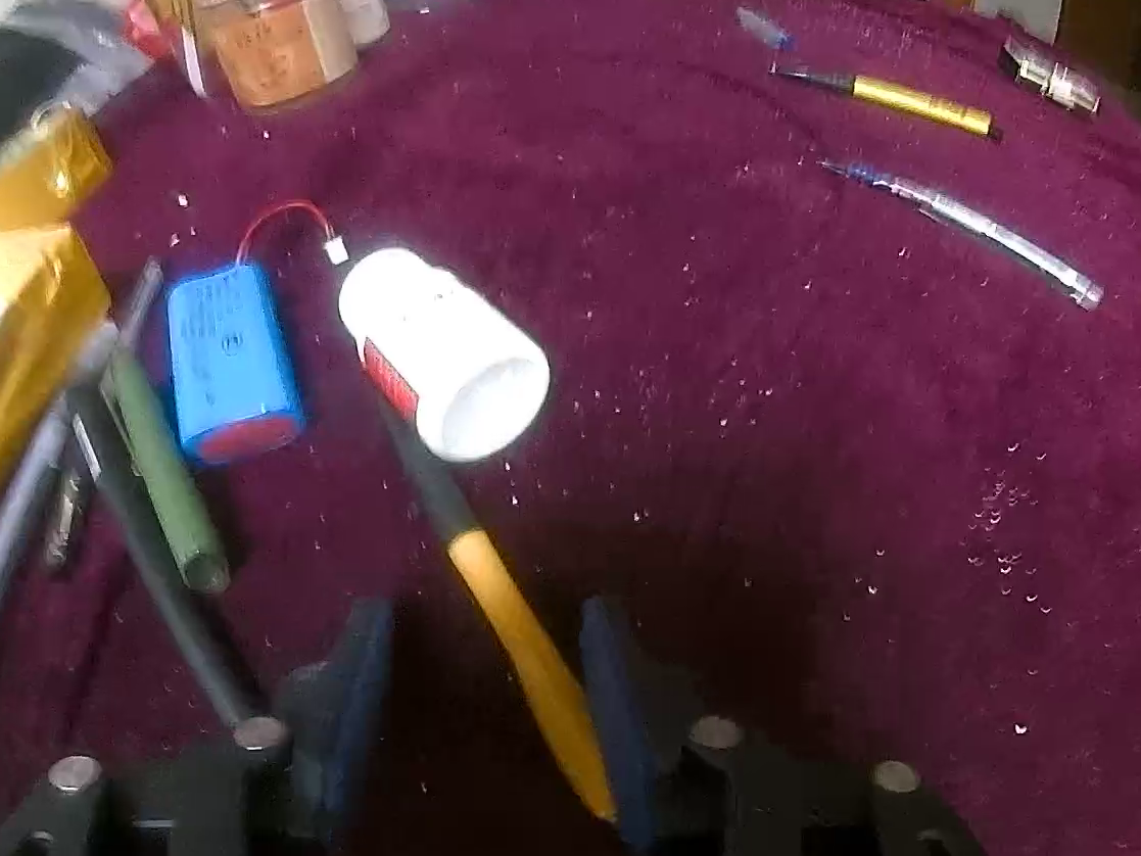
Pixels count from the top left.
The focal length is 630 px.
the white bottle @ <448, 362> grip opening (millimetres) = 31
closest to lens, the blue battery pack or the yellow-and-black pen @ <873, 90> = blue battery pack
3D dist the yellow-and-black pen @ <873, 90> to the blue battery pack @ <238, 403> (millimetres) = 337
